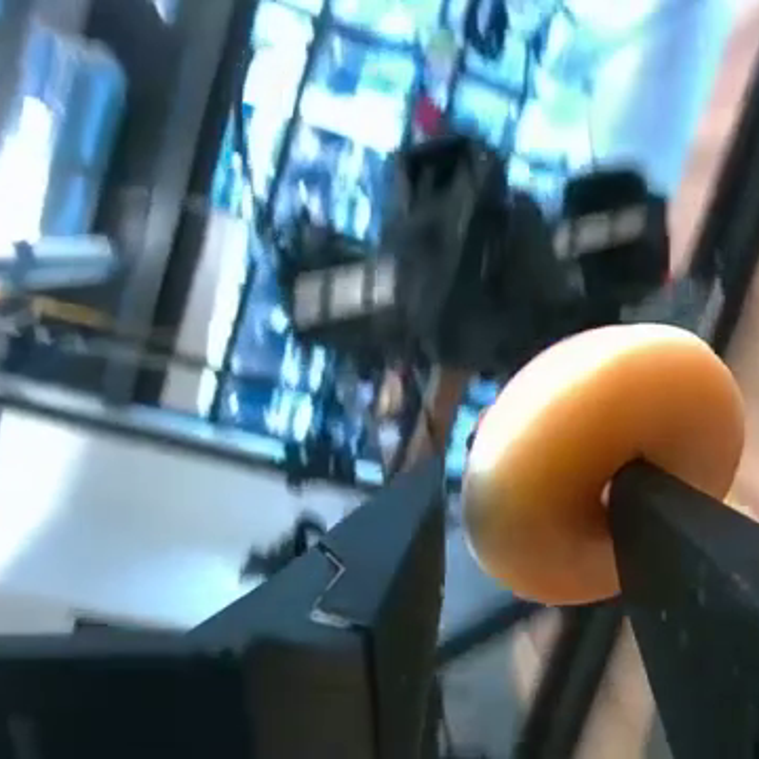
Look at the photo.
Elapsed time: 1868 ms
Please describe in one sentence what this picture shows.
A tilted view from a robot's wrist or gripper camera shows a rounded, ring-like object at a dark gripper finger, with blurred dark equipment and large bright windows behind it.
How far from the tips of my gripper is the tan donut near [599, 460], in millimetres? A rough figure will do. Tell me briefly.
Approximately 14 mm.
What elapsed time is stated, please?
1868 ms
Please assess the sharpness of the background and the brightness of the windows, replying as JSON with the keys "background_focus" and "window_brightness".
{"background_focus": "blurred", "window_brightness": "very bright"}
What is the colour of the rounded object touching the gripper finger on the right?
The rounded object is orange-tan.
